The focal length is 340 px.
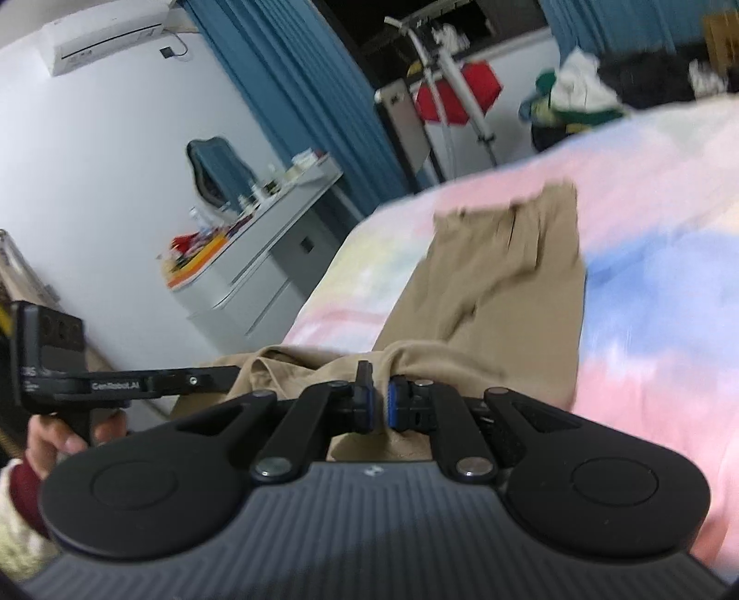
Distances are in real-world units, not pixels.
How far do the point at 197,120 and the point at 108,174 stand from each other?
662 mm

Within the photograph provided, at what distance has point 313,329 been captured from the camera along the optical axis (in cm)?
60.5

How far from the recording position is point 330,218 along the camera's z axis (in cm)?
229.9

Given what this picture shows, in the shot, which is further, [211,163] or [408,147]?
[211,163]

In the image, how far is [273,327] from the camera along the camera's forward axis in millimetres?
1461

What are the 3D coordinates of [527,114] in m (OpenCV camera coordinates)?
(0.652, -0.755, 1.235)

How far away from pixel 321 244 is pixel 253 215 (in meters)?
0.82

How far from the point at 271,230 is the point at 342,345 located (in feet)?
3.71

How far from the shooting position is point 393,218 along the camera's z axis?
30.11 inches

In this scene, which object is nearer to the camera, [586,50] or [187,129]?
[586,50]

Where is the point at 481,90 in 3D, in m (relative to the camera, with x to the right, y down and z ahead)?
(0.423, -0.798, 1.161)

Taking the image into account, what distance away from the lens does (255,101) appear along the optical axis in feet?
6.25

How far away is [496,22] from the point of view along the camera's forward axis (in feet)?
4.12

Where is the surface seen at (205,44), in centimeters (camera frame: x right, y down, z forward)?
(-114.7, -165.2, 165.7)

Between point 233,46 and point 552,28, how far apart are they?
74.45 inches

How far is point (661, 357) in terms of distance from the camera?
0.23 meters

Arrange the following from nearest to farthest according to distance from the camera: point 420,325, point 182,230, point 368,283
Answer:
point 420,325
point 368,283
point 182,230

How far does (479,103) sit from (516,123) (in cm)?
42.5

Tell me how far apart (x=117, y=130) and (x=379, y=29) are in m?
1.65

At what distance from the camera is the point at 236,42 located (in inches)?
65.96

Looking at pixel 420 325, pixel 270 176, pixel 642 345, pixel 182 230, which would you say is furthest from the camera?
pixel 270 176

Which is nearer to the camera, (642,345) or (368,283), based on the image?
(642,345)

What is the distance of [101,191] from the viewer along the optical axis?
3.750 feet
